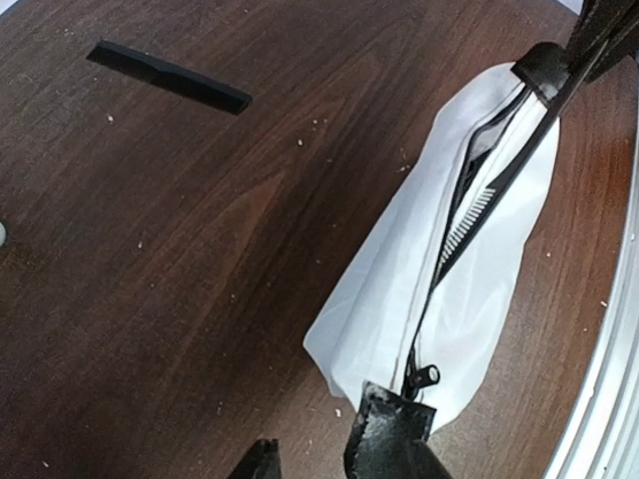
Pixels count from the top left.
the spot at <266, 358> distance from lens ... 0.218 m
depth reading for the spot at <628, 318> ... 0.250 m
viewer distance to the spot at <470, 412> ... 0.216 m
